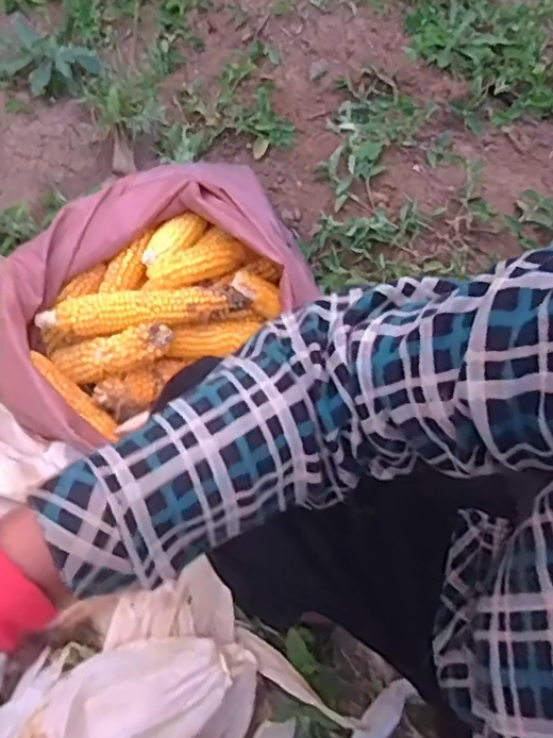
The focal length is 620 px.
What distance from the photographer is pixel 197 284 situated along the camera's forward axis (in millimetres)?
755

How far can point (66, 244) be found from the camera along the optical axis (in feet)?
2.52

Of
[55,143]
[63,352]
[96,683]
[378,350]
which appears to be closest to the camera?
[378,350]

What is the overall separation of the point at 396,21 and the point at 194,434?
110.1cm

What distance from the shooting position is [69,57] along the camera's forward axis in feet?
3.66

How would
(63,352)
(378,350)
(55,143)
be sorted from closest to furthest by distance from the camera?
(378,350) < (63,352) < (55,143)

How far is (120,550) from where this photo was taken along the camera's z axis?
0.30 meters

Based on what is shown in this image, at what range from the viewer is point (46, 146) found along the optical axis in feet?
3.58

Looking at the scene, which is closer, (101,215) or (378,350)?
(378,350)

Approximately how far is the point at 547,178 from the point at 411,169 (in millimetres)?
245

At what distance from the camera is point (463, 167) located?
953 millimetres

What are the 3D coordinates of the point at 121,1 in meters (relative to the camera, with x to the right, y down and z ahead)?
(-0.337, -0.799, 1.249)

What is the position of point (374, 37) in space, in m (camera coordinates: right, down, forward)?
(0.183, -0.614, 1.086)

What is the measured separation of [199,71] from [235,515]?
1.03 m

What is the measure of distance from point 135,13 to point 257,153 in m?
0.48

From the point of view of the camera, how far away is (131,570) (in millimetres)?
311

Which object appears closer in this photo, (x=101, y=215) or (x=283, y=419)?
(x=283, y=419)

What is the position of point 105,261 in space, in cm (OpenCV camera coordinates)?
(-22.0, -13.9, 77.7)

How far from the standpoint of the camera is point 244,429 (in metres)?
0.33

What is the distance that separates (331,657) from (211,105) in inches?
34.73

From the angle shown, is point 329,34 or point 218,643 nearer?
point 218,643

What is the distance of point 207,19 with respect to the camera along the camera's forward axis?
3.909 ft

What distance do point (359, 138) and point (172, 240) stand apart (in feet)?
1.39
